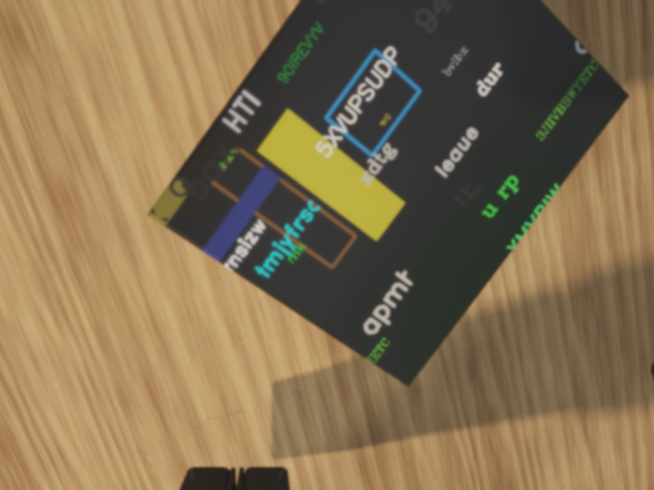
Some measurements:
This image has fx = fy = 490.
### Give me the depth of point column 647, row 129.
13.2 cm

### what is distance of the box located at column 390, row 162 to the camera
8.5 cm

### What's the camera depth reading for point column 418, row 423?
13.4 cm

### Looking at this photo, what's the depth of point column 590, row 156?
13.0 cm

### What's the camera depth reading for point column 152, row 276?
10.9 cm

### Depth to point column 220, row 460, please.
12.2 cm

